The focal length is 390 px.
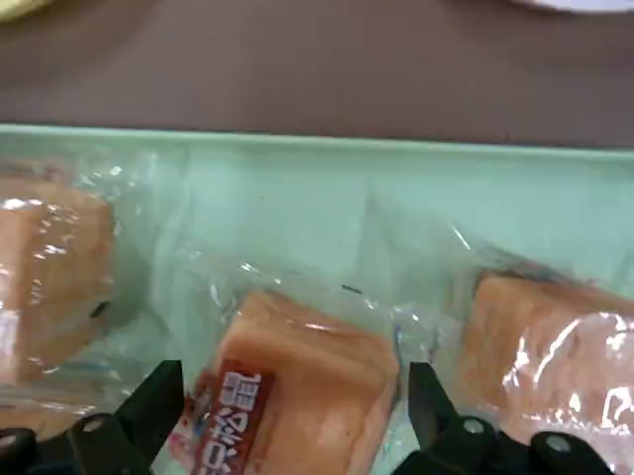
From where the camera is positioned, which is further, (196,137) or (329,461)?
(196,137)

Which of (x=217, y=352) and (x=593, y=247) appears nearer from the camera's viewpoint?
(x=217, y=352)

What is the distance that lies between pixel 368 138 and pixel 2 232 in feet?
0.477

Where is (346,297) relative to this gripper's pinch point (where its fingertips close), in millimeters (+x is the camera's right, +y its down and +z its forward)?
(21, -25, 25)

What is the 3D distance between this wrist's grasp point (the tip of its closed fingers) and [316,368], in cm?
2.2

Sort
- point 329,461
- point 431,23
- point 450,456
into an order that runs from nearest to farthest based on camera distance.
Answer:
point 450,456, point 329,461, point 431,23

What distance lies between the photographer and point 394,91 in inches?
6.71

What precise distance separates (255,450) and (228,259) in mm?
81

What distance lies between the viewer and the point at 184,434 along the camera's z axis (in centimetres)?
14.3

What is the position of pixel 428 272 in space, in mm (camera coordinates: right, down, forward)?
(51, 14, 180)

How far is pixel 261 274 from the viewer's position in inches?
7.07

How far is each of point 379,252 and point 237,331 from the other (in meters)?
0.075

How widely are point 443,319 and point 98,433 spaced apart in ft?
0.469

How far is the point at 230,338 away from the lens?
138mm

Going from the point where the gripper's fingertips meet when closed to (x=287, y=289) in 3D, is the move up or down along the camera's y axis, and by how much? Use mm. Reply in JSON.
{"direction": "up", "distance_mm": 29}

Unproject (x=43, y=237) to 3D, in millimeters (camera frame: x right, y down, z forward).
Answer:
(-101, -2, 140)

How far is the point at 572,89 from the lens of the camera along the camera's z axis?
171 millimetres

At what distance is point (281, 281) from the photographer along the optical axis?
0.180 metres

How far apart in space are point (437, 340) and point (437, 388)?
0.067 m

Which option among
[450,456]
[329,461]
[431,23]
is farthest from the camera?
[431,23]

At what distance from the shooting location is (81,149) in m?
0.170

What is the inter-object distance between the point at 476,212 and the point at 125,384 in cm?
18.7

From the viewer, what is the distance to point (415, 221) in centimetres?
17.7

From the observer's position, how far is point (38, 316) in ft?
0.461

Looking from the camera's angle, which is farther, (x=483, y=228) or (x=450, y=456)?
(x=483, y=228)

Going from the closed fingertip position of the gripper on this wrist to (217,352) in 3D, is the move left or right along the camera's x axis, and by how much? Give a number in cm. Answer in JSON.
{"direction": "left", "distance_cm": 2.8}

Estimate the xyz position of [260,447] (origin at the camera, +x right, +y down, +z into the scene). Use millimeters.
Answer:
(-21, 74, 139)
